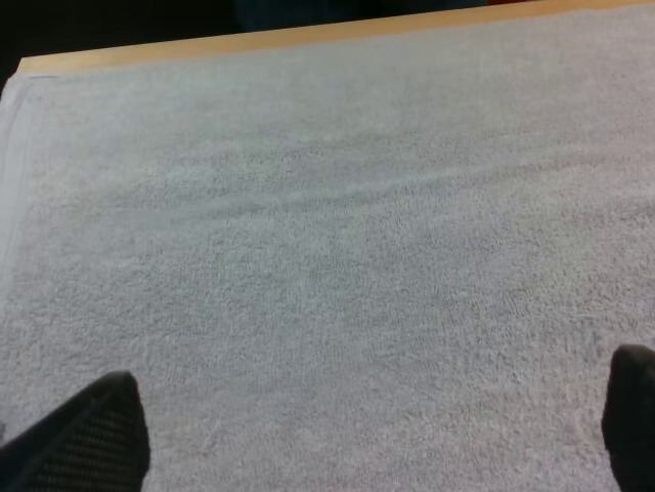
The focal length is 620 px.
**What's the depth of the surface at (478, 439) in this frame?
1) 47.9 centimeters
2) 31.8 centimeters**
2

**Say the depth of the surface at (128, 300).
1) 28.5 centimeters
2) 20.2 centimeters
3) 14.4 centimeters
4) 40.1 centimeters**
4

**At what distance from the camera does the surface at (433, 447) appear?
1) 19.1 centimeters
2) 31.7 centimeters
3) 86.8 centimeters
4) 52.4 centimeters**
2

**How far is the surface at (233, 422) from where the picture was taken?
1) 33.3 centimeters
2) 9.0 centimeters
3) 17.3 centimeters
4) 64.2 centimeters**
1

